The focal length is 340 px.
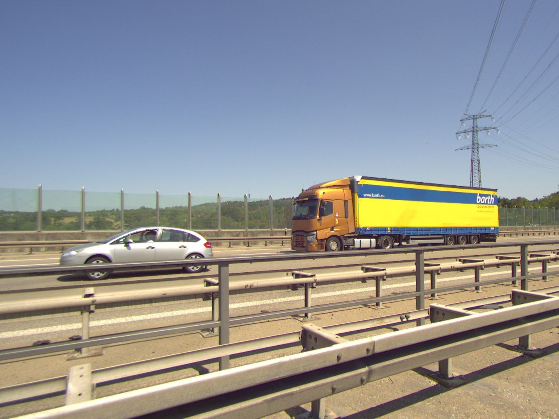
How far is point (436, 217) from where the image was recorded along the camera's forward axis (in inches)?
856

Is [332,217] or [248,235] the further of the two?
[332,217]

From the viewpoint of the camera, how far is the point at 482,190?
24228 mm

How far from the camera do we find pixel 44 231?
1964cm

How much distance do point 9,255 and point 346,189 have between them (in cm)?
1704

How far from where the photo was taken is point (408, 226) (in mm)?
20488

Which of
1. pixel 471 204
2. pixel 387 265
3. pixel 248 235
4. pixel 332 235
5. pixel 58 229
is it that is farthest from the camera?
pixel 471 204

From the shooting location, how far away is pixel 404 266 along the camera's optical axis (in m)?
6.12

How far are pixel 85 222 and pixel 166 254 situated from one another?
1269 cm

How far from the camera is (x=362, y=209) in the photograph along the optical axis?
18.9m

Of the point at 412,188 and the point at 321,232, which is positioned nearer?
the point at 321,232

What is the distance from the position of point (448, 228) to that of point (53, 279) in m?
21.4

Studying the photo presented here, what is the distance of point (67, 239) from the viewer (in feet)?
62.6

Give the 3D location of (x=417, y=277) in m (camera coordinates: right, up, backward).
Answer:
(3.56, -1.69, -8.64)

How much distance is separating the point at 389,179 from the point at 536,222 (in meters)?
37.2

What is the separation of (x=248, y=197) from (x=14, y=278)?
16.6 metres

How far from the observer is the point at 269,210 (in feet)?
86.3

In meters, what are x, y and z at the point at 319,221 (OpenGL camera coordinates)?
(2.33, -0.65, -19.69)

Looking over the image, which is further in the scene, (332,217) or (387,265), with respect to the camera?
(332,217)

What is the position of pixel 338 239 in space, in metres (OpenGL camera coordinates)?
(3.19, -1.54, -18.32)

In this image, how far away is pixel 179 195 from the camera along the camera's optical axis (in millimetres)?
23158

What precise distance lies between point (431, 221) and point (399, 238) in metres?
3.15

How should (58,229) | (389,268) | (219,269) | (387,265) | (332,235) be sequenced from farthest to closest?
(58,229), (332,235), (219,269), (387,265), (389,268)
